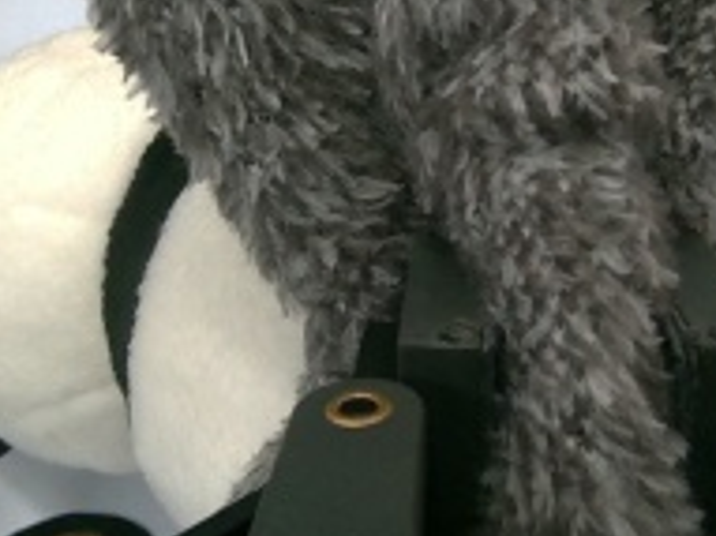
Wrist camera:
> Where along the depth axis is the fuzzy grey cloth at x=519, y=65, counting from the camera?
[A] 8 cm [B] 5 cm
[A] 8 cm
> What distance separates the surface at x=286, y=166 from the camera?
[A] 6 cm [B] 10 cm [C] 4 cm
[B] 10 cm
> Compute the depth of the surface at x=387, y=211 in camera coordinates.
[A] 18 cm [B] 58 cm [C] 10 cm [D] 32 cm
[C] 10 cm
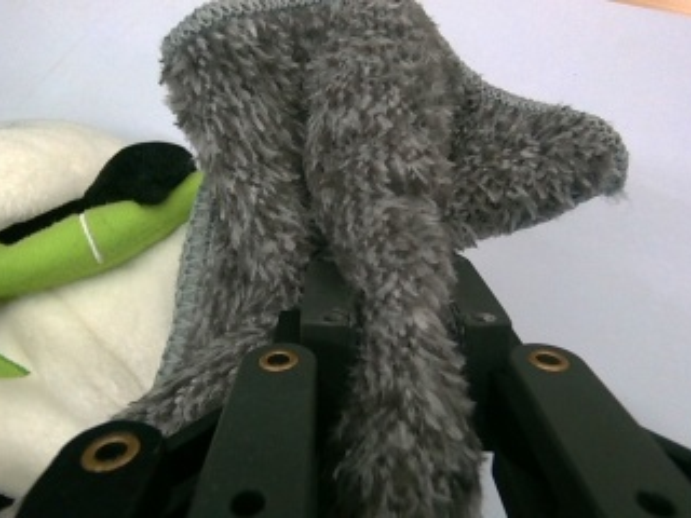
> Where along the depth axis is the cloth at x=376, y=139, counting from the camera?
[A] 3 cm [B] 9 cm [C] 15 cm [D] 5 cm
[B] 9 cm
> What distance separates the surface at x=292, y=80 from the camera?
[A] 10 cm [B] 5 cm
[A] 10 cm
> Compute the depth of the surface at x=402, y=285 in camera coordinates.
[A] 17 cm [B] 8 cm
[B] 8 cm
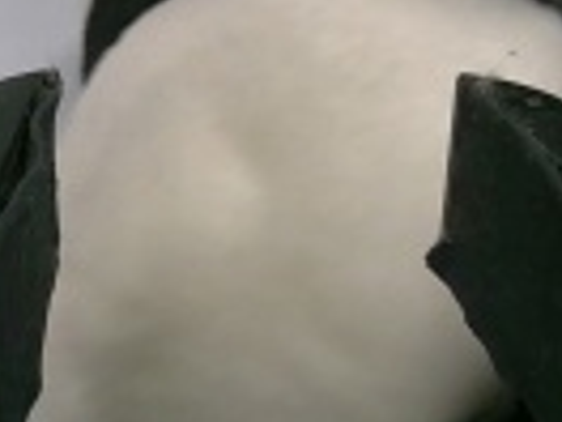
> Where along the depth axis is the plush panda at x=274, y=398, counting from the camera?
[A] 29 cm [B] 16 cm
[B] 16 cm
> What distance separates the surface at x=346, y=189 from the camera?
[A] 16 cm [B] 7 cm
[A] 16 cm
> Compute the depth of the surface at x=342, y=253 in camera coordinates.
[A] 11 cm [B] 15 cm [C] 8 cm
[B] 15 cm
